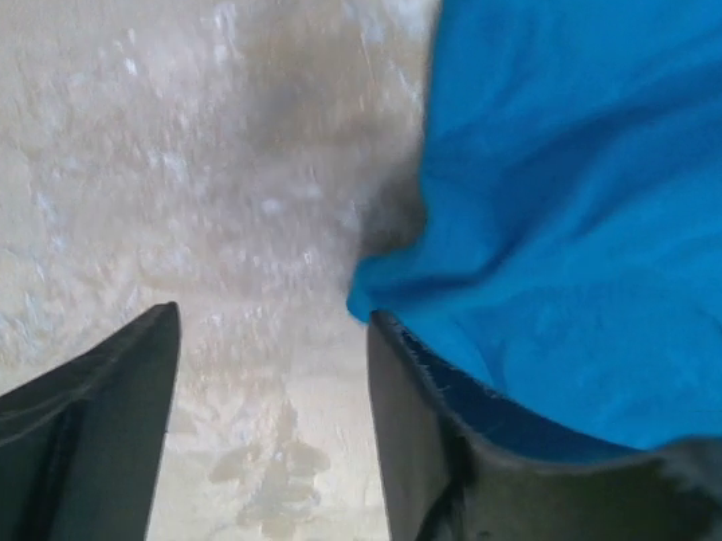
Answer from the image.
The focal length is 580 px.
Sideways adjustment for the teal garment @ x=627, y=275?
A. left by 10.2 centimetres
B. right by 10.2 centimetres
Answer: B
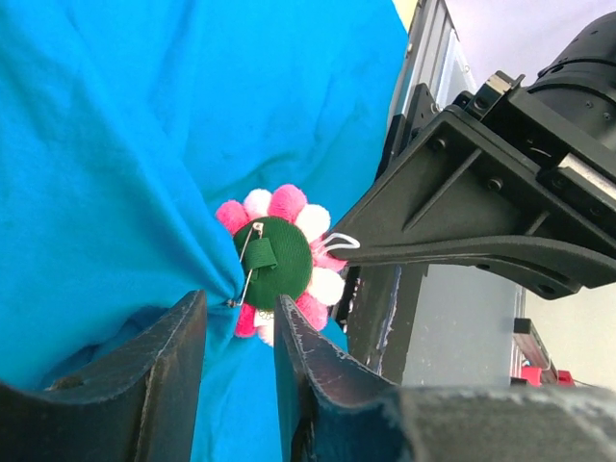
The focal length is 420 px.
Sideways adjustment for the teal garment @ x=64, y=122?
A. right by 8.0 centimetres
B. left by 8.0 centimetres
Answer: B
